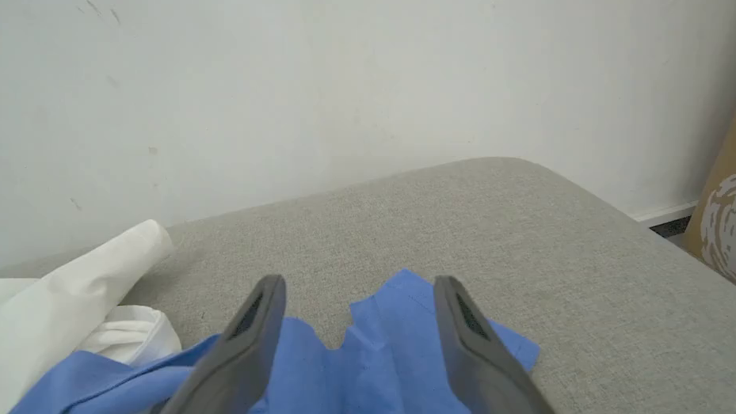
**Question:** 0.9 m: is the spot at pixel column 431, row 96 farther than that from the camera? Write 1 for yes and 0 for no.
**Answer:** 0

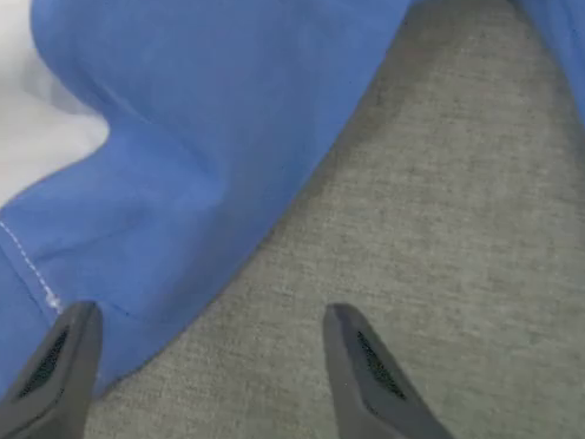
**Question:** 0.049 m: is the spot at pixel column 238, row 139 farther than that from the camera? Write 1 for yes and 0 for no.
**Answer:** 1

